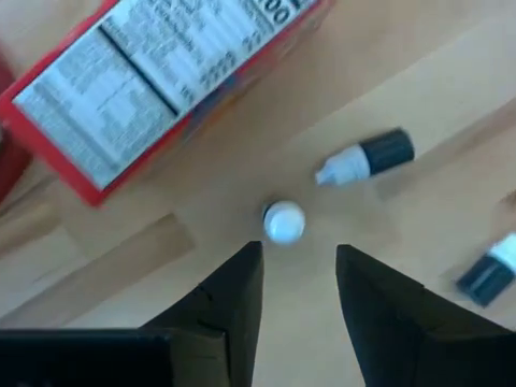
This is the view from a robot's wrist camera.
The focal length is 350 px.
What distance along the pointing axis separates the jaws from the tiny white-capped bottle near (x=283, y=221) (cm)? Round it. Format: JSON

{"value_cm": 4}

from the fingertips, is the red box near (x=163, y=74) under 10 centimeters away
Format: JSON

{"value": true}

